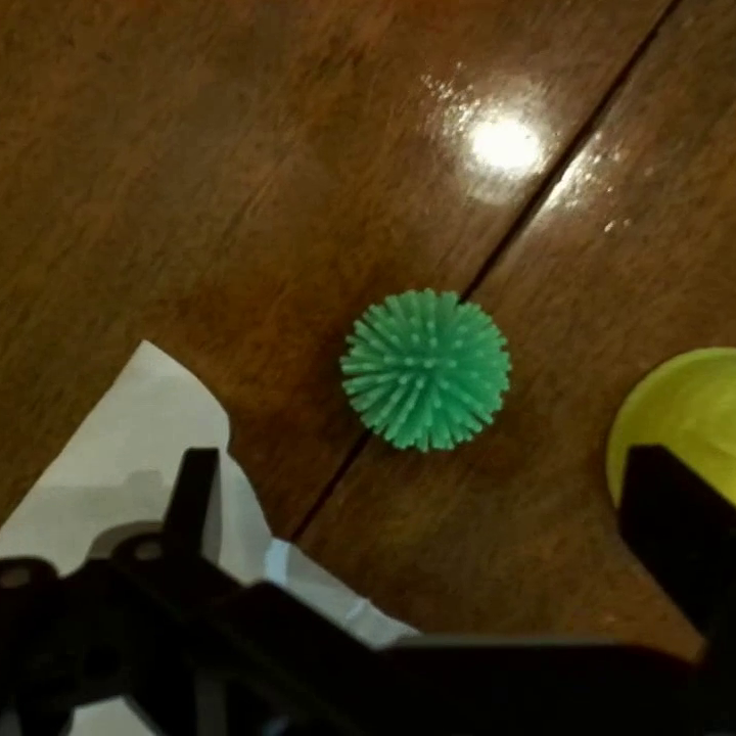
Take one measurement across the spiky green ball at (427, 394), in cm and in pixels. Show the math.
Actual size ≈ 3.6 cm
Endpoints: (418, 290), (433, 451)
Size in pixels = √((433 − 418)² + (451 − 290)²) = 162 px
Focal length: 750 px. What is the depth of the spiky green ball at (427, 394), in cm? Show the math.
Depth = focal length × actual size / size in pixels = 750 × 3.6 / 162 = 16.7 cm
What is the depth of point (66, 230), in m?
0.190
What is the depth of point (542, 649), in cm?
9.5
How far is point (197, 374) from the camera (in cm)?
19.4
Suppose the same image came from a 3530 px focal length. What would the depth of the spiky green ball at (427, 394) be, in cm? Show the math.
Depth = focal length × actual size / size in pixels = 3530 × 3.6 / 162 = 78.4 cm
